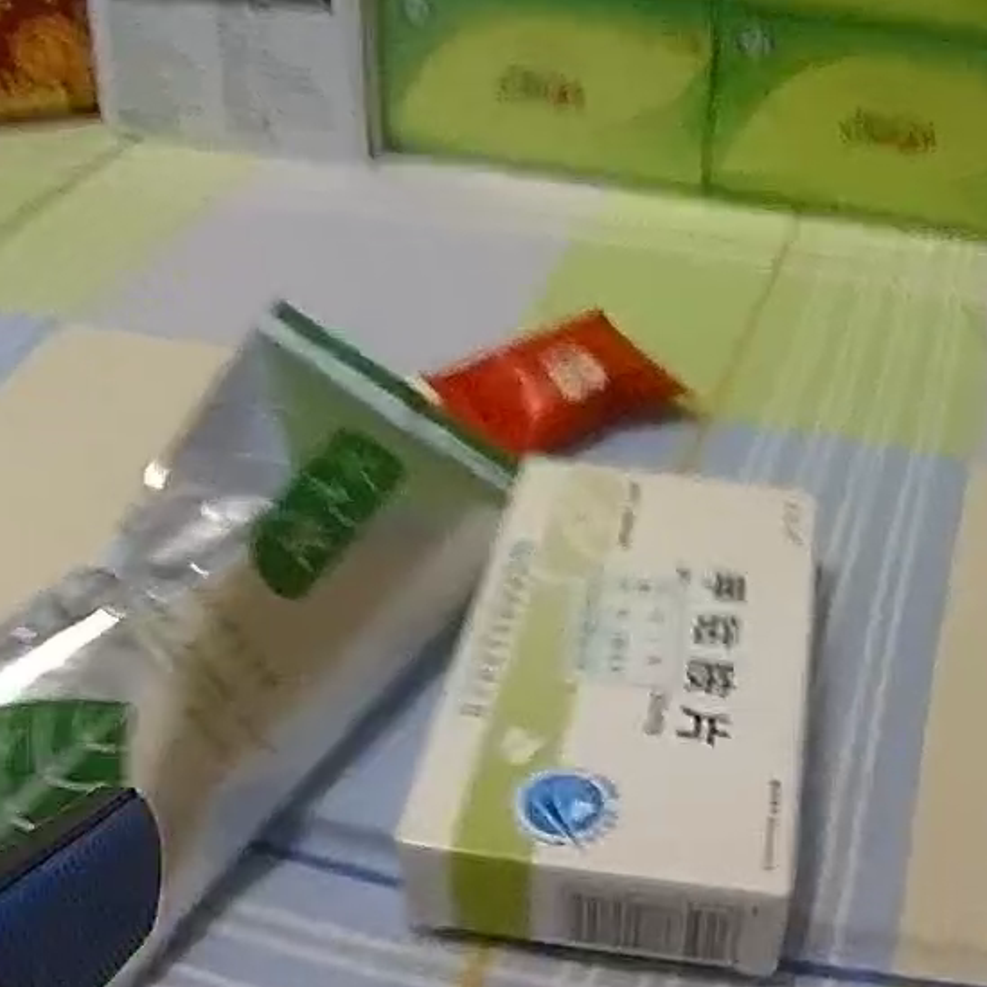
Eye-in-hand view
How wide must the gripper open to fit around the white carton at [608, 788] (cm)? Digits only.
Answer:
7.1
Range to the white carton at [608, 788] (cm)? Digits only.
Answer:
24.6
How far would I have to move to get from the small red packet at [569, 382] to the white carton at [608, 788] in a straight line (cm)? Digits only.
Answer:
15.0
